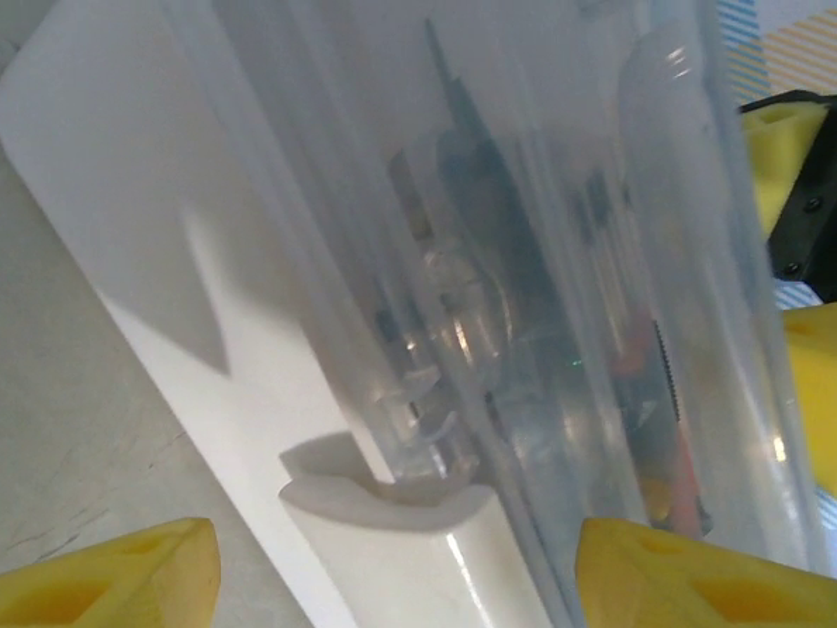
1. How far should you strafe to line up with the white latch at <415, 563>, in inches? Leave out the unit. Positive means left.
-0.1
2. Estimate the distance from the camera to the white latch at <415, 563>. [inches] Leave out the unit.
3.6
